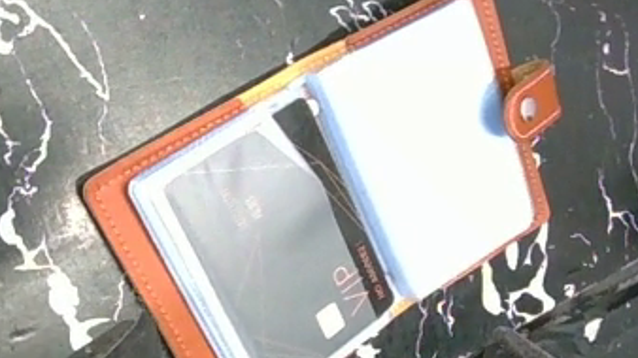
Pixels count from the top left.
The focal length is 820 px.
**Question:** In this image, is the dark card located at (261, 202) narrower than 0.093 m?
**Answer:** yes

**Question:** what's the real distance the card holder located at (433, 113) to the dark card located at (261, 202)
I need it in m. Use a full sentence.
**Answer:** distance from the card holder located at (433, 113) to the dark card located at (261, 202) is roughly 0.072 m

